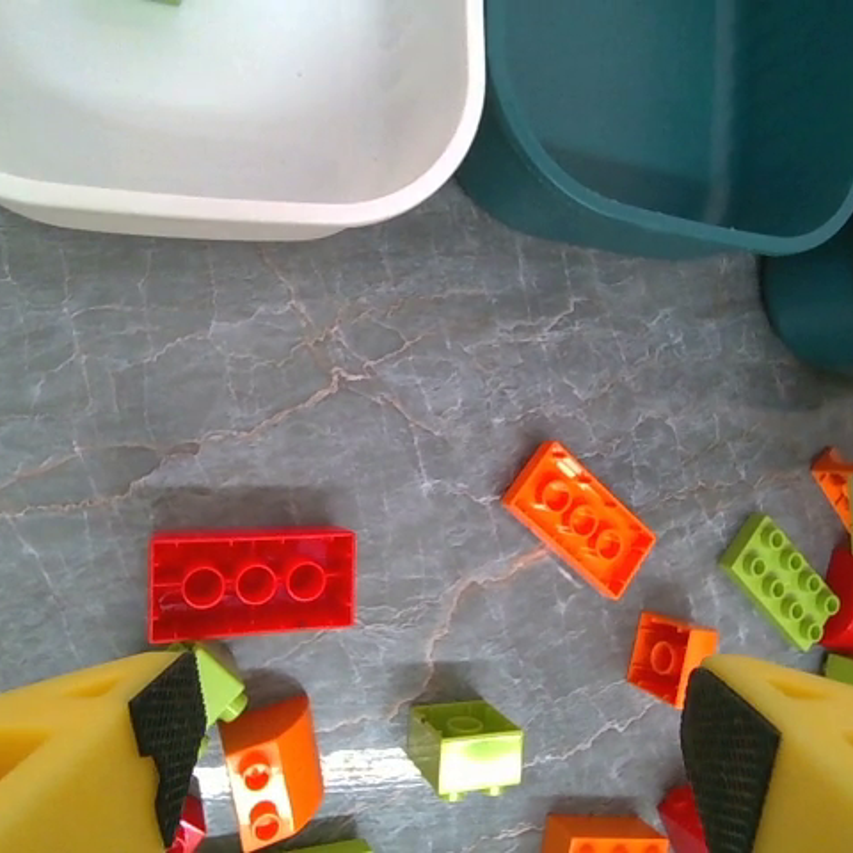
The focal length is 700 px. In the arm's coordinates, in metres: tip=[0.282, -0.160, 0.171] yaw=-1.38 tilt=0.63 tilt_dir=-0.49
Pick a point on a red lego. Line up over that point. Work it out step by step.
Red lego: at (219, 581)
Spot straight below the gripper: (261, 550)
Offset right in the picture: about -0.013 m
Offset up in the picture: about -0.010 m
Picture right, in the arm's axes = (cos(yaw), sin(yaw)) = (cos(-1.38), sin(-1.38)) = (0.190, -0.982)
Picture up, in the arm's axes = (-sin(yaw), cos(yaw)) = (0.982, 0.190)
Move = offset right * picture right + offset up * picture up = -0.013 * (0.190, -0.982) + (-0.010) * (0.982, 0.190) = (-0.012, 0.011) m
Goal = tip + move = (0.282, -0.160) + (-0.012, 0.011) = (0.270, -0.149) m
Distance to move = sqrt((-0.012)^2 + 0.011^2) = 0.016 m
Lined up to begin with (within 0.02 m)? 0.016 < 0.02, so yes
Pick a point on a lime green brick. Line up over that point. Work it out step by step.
Lime green brick: at (765, 564)
Spot straight below the gripper: (261, 550)
Offset right in the picture: about 0.223 m
Offset up in the picture: about -0.023 m
Picture right, in the arm's axes = (cos(yaw), sin(yaw)) = (cos(-1.38), sin(-1.38)) = (0.190, -0.982)
Picture up, in the arm's axes = (-sin(yaw), cos(yaw)) = (0.982, 0.190)
Move = offset right * picture right + offset up * picture up = 0.223 * (0.190, -0.982) + (-0.023) * (0.982, 0.190) = (0.020, -0.223) m
Goal = tip + move = (0.282, -0.160) + (0.020, -0.223) = (0.302, -0.383) m
Distance to move = sqrt(0.020^2 + (-0.223)^2) = 0.224 m
Lined up to begin with (within 0.02 m)? 0.224 >= 0.02, so no
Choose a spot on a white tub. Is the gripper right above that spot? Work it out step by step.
White tub: at (223, 119)
Spot straight below the gripper: (261, 550)
Offset right in the picture: about -0.010 m
Offset up in the picture: about 0.144 m
Picture right, in the arm's axes = (cos(yaw), sin(yaw)) = (cos(-1.38), sin(-1.38)) = (0.190, -0.982)
Picture up, in the arm's axes = (-sin(yaw), cos(yaw)) = (0.982, 0.190)
Move = offset right * picture right + offset up * picture up = -0.010 * (0.190, -0.982) + 0.144 * (0.982, 0.190) = (0.140, 0.037) m
Goal = tip + move = (0.282, -0.160) + (0.140, 0.037) = (0.422, -0.123) m
Distance to move = sqrt(0.140^2 + 0.037^2) = 0.145 m
Lined up (within 0.02 m)? 0.145 >= 0.02, so no
